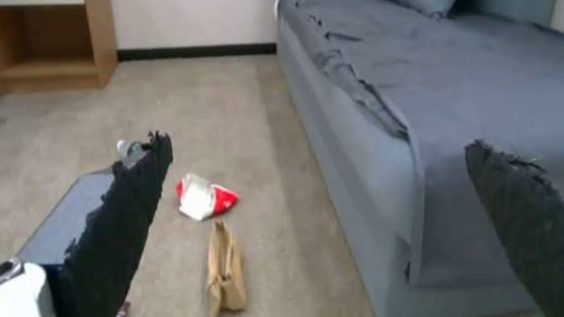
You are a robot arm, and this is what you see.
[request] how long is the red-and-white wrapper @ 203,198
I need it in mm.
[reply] 145 mm.
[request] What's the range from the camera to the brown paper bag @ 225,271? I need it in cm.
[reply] 74.0 cm.
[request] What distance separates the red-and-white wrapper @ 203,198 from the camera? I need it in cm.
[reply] 92.9 cm.
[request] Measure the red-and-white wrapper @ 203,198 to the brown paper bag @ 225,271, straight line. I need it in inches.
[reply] 9.1 in.
